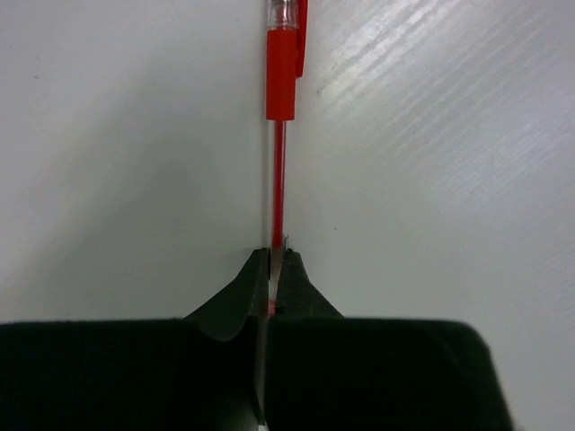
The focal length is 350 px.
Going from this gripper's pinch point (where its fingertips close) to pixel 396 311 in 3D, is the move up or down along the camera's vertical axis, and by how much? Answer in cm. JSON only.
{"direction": "down", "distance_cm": 2.5}

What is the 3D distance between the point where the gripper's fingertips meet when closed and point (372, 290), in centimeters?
4.6

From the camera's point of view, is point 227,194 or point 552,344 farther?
point 552,344

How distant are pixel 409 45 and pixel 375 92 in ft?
0.063

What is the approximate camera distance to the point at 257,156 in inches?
5.30

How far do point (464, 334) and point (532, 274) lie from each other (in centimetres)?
15.2

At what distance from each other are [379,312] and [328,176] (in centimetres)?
6.8

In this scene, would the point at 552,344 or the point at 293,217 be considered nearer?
the point at 293,217

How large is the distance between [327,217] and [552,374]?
0.143m

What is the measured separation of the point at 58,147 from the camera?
132 millimetres

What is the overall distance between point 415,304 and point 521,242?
52mm

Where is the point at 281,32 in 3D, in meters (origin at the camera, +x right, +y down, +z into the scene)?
(-0.003, -0.059, 0.113)

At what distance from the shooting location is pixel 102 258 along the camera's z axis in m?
0.148

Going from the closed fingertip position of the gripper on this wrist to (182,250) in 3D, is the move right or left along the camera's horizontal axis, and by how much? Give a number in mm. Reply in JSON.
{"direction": "left", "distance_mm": 39}

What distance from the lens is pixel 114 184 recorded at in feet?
0.450

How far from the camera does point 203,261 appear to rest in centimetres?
14.9

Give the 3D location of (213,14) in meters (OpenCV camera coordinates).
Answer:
(-0.026, -0.068, 0.118)

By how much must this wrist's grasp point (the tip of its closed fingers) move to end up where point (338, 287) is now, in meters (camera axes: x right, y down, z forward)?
(0.027, 0.013, 0.005)

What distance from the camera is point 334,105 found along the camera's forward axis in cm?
12.9

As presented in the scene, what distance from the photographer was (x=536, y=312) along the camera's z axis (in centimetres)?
16.1

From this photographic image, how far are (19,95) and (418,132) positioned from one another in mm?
147

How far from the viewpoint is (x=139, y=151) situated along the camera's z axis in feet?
0.437

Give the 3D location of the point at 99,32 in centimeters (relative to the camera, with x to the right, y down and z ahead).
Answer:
(-6.6, -6.3, 11.9)

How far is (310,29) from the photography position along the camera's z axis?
0.120 m
